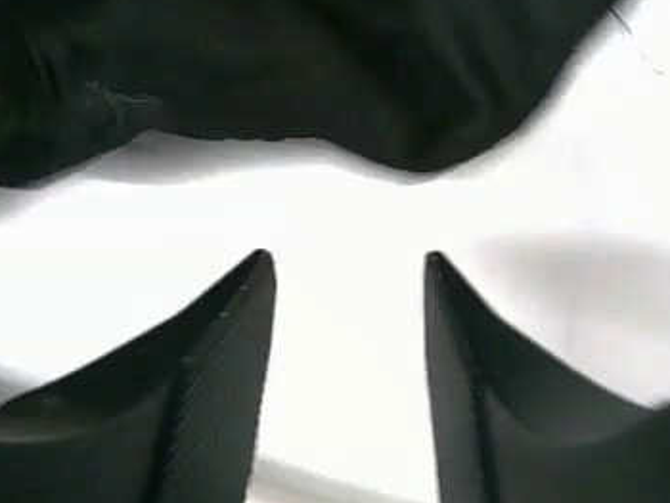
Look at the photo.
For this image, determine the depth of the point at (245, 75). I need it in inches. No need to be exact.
10 in
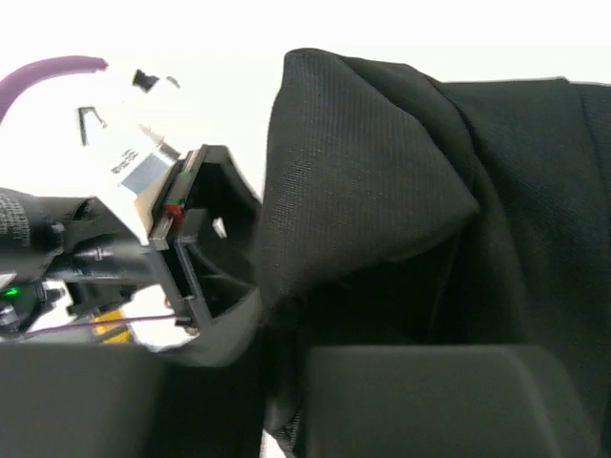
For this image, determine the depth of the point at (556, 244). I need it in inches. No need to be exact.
5 in
